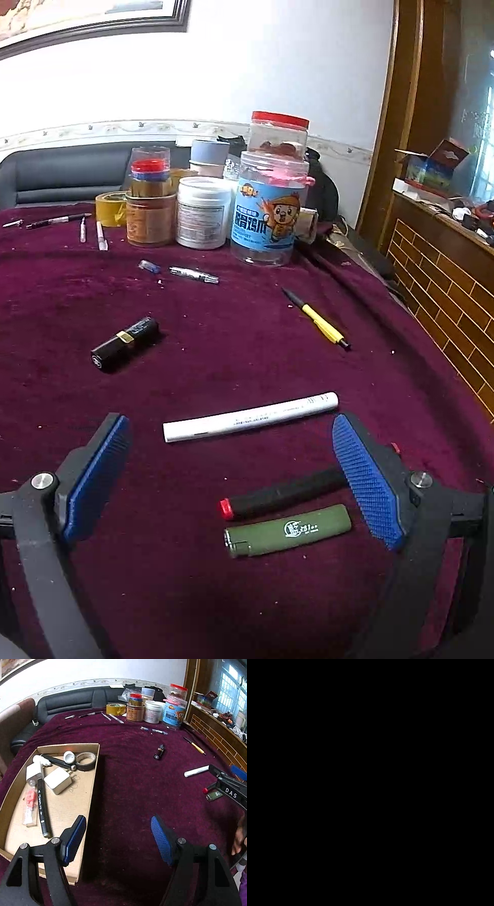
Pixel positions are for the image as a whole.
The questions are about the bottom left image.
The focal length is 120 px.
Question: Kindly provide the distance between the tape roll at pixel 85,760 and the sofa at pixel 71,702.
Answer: Best guess: 53.3 in.

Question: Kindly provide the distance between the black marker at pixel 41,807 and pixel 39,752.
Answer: Best guess: 7.8 in.

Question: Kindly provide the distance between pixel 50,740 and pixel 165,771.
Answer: Best guess: 16.4 in.

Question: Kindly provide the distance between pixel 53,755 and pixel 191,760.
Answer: Best guess: 17.4 in.

